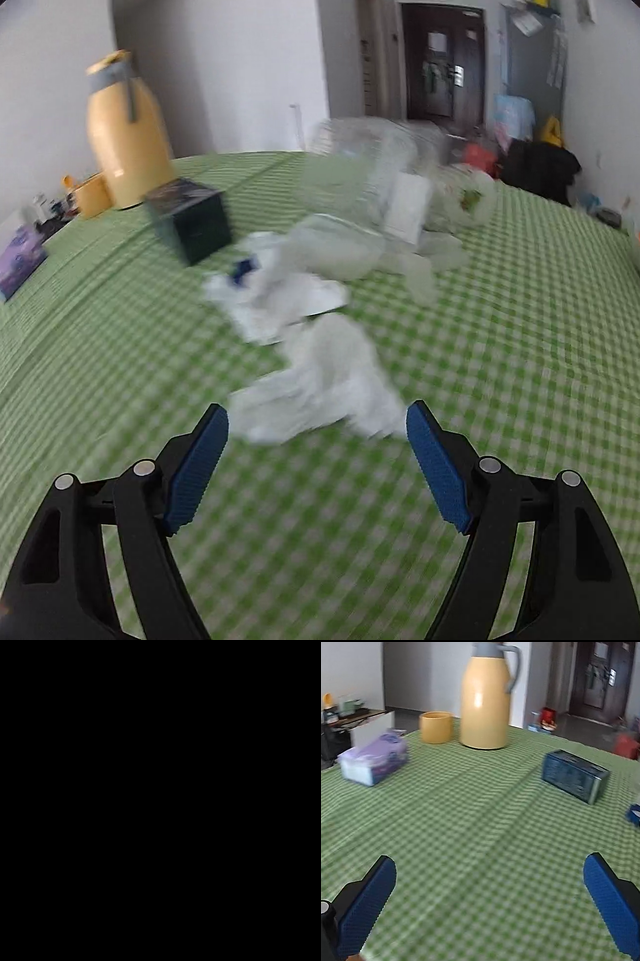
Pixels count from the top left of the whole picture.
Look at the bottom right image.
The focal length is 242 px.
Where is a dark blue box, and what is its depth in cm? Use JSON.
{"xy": [574, 776], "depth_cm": 44.6}
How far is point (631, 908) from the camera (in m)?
0.07
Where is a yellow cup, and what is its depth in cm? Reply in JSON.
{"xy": [436, 728], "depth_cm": 64.4}
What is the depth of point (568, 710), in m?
4.55
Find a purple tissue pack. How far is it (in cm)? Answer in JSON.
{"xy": [374, 760], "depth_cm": 43.9}
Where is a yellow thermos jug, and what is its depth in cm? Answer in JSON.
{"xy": [488, 695], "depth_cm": 57.0}
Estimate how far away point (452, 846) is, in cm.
33.2
